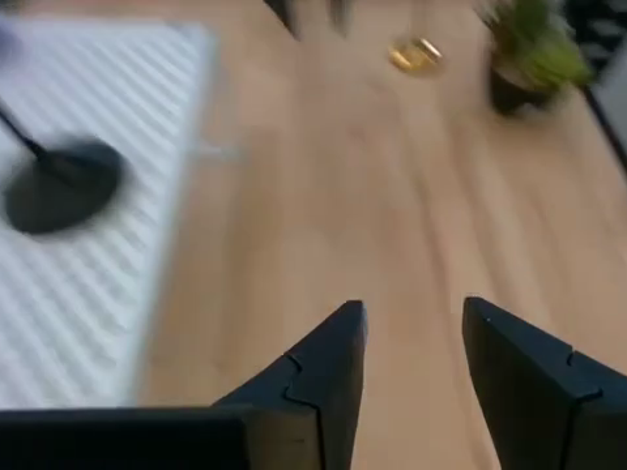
Question: the move, not forward, that aims the claw at the black holder near (60, 188) (centimetres)? Leave out the unit. Count right and down as positive.
Answer: -17.6, -0.4

Question: Distance of the black holder near (60, 188) from the lens (centimetres)? Leave out the unit.
Answer: 22.4

